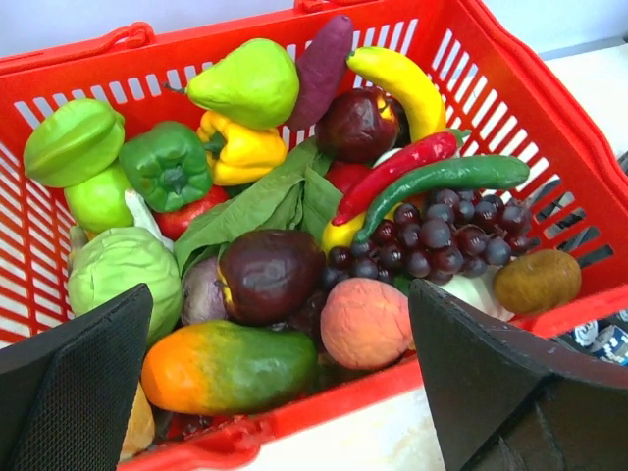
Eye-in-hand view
If this photo were rotated 180 degrees, would the red chili at 436,147 end up right of centre? -> no
In the camera image, which side of the red chili at 436,147, right or left, is the one farther from the gripper? -> right
